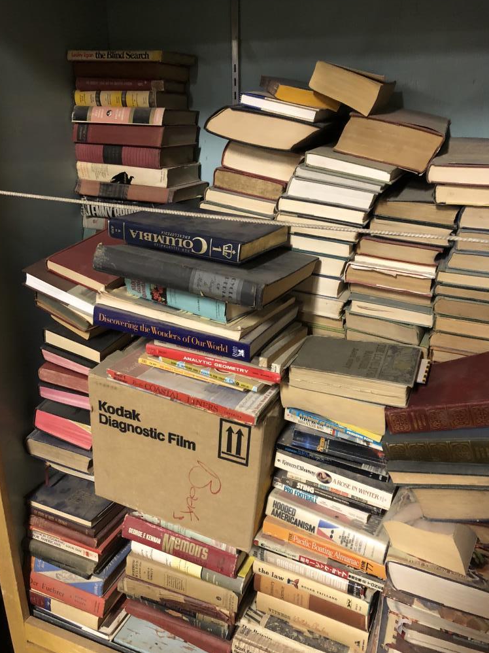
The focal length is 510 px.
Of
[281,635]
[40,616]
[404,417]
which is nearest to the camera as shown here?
[404,417]

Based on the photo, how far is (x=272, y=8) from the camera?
3.65 ft

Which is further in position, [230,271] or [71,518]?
[71,518]

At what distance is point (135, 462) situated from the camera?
101 cm

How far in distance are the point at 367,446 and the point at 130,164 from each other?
0.80 metres

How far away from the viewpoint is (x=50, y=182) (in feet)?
3.81

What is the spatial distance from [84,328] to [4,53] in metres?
0.56

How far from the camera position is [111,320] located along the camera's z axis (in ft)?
3.09

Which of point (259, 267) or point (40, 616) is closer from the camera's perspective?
point (259, 267)

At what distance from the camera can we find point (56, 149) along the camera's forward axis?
3.84 ft

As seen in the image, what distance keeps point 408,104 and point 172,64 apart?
53cm

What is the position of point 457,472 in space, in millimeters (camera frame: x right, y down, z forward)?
(327, 223, 784)

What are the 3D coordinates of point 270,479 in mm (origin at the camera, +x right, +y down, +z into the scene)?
(50, 296, 989)

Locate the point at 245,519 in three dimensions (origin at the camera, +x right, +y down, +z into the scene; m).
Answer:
(0.00, 0.36, 0.95)

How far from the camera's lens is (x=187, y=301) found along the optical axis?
2.95 feet

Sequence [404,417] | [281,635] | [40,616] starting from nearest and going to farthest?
[404,417], [281,635], [40,616]

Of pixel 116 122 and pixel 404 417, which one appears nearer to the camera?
pixel 404 417

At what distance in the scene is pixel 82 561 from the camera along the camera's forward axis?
1.17m

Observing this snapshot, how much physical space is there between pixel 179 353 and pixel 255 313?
6.2 inches

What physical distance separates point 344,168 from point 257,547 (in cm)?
74

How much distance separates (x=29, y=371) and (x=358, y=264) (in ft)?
2.56

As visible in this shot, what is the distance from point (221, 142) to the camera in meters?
1.25

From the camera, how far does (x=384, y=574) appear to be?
2.97 feet
